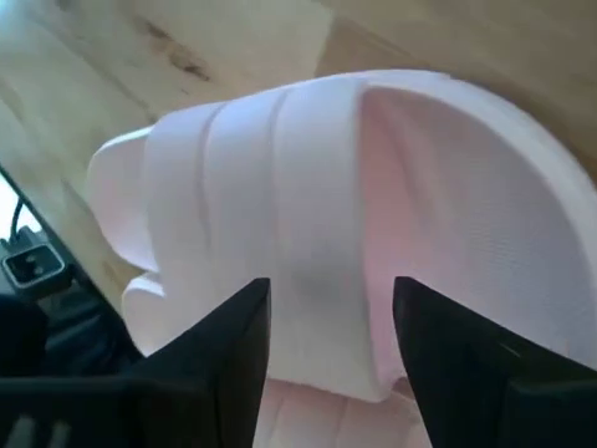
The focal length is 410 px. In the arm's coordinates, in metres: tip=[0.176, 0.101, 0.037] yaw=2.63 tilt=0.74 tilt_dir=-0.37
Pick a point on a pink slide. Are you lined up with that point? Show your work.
Pink slide: at (331, 184)
Where the gripper would land if lowered vertically: (401, 247)
Error right in the image ≈ -0.008 m
Error up in the image ≈ 0.026 m
Image right, in the arm's axes = (cos(yaw), sin(yaw)) = (cos(2.63), sin(2.63)) = (-0.872, 0.490)
Image up, in the arm's axes = (-sin(yaw), cos(yaw)) = (-0.490, -0.872)
Move = error right × image right + error up × image up = -0.008 × (-0.872, 0.490) + 0.026 × (-0.490, -0.872) = (-0.006, -0.027) m
Goal = tip + move = (0.176, 0.101) + (-0.006, -0.027) = (0.170, 0.074) m
Length of the move = √((-0.006)² + (-0.027)²) = 0.028 m
Lined up (within 0.02 m)? 0.028 ≥ 0.02, so no
